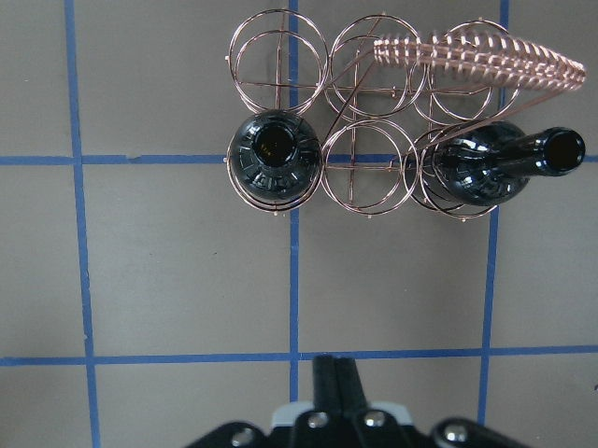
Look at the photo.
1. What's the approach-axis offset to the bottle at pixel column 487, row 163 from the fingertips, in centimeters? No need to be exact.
17 cm
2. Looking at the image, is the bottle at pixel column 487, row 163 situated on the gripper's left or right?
right
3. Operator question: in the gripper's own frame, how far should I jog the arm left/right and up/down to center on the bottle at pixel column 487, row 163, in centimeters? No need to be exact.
right: 13 cm, then up: 9 cm
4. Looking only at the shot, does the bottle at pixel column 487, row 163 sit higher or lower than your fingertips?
higher
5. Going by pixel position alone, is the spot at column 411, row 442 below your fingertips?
yes
